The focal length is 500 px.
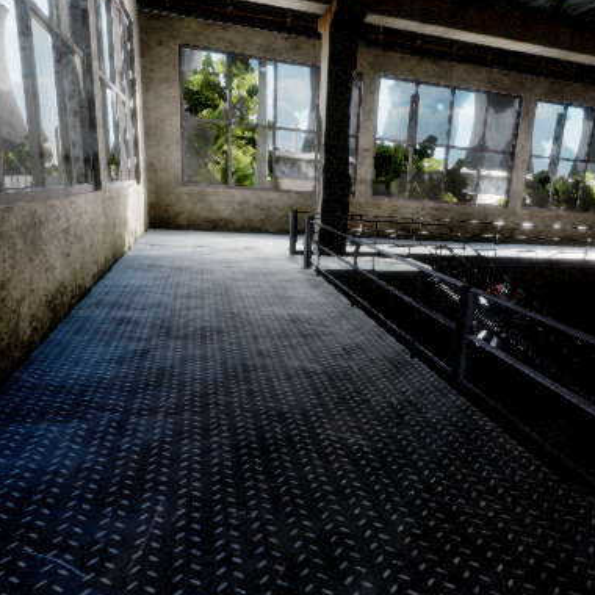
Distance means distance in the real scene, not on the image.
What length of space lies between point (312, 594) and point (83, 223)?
4.41 meters

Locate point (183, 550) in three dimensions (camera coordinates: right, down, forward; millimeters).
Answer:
(-359, 824, 1642)

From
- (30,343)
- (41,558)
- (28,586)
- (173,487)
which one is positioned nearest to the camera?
(28,586)

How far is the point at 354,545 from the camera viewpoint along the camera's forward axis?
1635 mm

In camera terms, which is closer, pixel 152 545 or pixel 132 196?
pixel 152 545

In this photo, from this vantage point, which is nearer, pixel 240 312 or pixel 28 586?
pixel 28 586

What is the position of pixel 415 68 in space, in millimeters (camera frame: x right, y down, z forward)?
(2687, -5065, 11260)

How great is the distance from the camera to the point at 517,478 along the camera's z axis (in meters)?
2.01

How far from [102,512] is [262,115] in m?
14.7

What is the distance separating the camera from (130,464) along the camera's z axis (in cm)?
216

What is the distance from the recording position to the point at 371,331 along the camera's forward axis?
4.20 meters

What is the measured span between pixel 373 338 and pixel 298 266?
11.4 ft

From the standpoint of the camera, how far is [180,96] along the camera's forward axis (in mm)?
10736

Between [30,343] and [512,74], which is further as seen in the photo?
[512,74]

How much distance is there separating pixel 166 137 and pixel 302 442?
963cm

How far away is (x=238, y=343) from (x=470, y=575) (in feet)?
8.33

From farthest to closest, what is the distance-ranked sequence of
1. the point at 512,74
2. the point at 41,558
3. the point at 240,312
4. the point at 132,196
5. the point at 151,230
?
the point at 512,74 → the point at 151,230 → the point at 132,196 → the point at 240,312 → the point at 41,558

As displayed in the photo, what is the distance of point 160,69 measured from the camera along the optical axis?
414 inches

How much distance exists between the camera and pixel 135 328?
409 cm

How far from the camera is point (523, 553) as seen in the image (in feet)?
5.14

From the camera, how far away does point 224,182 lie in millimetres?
26617

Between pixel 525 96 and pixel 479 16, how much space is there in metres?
4.37

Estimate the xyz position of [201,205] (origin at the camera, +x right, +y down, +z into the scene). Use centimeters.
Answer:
(-194, -188, 1117)
